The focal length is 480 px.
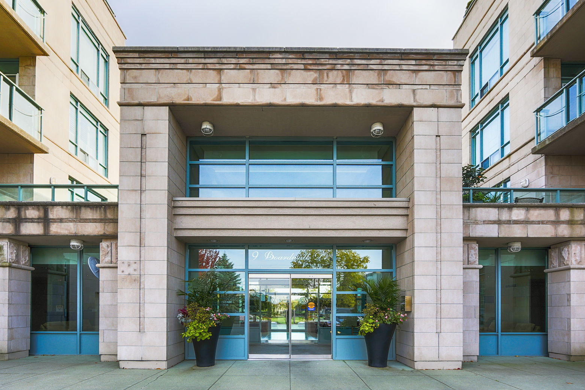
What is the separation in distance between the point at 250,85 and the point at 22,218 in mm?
6922

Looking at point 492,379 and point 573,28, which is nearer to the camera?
point 492,379

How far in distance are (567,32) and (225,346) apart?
13192 mm

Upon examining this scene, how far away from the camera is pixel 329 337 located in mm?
13020

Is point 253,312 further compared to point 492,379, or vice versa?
point 253,312

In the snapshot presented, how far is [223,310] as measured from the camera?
43.1ft

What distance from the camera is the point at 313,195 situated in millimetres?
13401

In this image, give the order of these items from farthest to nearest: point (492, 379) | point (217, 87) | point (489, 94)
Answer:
point (489, 94) → point (217, 87) → point (492, 379)

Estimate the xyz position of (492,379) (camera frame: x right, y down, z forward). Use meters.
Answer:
(4.23, 3.90, 10.08)

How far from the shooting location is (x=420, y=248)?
11.6 meters

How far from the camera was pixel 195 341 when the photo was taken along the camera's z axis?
1158 centimetres

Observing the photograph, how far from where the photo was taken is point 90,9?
20.4 meters

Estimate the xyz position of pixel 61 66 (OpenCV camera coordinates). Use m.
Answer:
(-8.33, -4.63, 17.17)

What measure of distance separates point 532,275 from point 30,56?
16.9m

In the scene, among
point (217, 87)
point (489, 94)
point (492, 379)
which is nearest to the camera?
point (492, 379)

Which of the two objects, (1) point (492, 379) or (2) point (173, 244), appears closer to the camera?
(1) point (492, 379)

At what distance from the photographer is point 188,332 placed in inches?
448

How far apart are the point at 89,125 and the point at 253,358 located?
12.6m

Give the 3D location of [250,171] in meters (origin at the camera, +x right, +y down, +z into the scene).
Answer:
(-1.20, -0.66, 13.52)

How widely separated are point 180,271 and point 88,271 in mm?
3084

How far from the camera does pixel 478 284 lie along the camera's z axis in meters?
12.7

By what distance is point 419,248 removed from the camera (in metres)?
11.6

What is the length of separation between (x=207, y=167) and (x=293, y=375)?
20.3 ft
